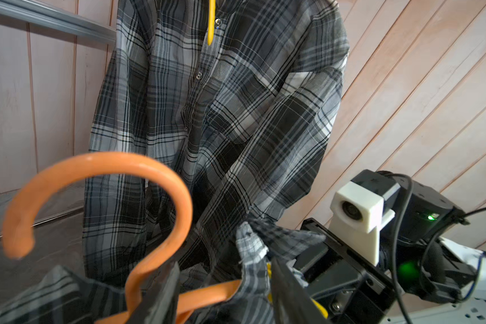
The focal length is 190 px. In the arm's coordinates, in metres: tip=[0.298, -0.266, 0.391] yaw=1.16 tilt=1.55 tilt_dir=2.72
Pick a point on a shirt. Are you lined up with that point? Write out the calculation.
Shirt: pixel (227, 109)
Where the gripper would land if lowered vertically: (210, 290)
Offset right in the picture ~ 0.002 m
Offset up in the picture ~ 0.266 m
Picture right, in the arm's axes = (cos(yaw), sin(yaw)) = (cos(1.16), sin(1.16)) = (0.399, 0.917)
Picture up, in the arm's axes = (-sin(yaw), cos(yaw)) = (-0.917, 0.399)
Move = offset right * picture right + offset up * picture up = 0.002 * (0.399, 0.917) + 0.266 * (-0.917, 0.399) = (-0.243, 0.108) m
Goal = tip + move = (0.298, -0.266) + (-0.243, 0.108) = (0.055, -0.158) m
Distance to move = sqrt((-0.243)**2 + 0.108**2) = 0.266 m
Lined up (within 0.02 m)? 0.266 >= 0.02, so no
